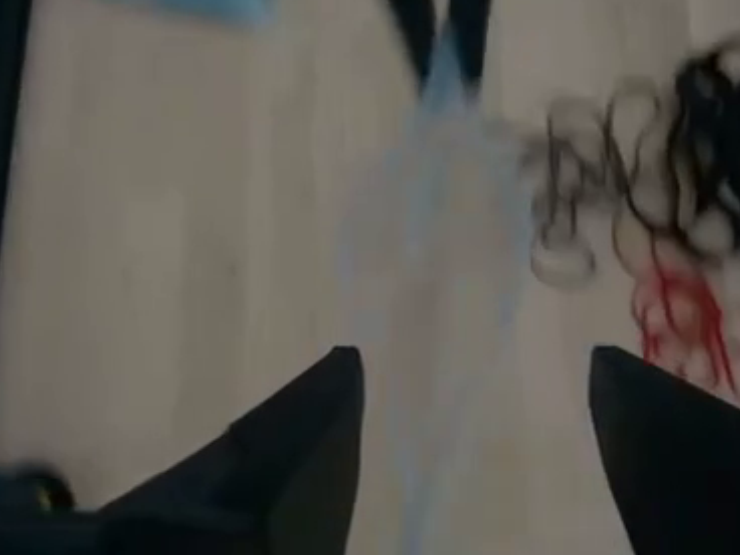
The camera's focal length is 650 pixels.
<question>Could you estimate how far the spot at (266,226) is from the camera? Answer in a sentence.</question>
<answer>The spot at (266,226) has a depth from the camera of 0.433 metres.</answer>
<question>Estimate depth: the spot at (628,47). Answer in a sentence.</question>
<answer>In camera coordinates, the spot at (628,47) has a depth of 0.426 metres.</answer>
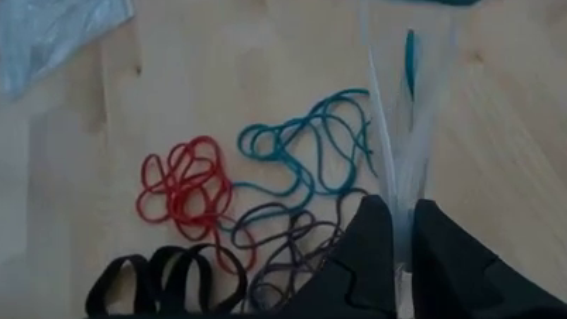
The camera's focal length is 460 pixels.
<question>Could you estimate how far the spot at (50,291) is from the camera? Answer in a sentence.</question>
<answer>The spot at (50,291) has a depth from the camera of 0.376 metres.</answer>
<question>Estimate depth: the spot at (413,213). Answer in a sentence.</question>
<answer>In camera coordinates, the spot at (413,213) has a depth of 0.090 metres.</answer>
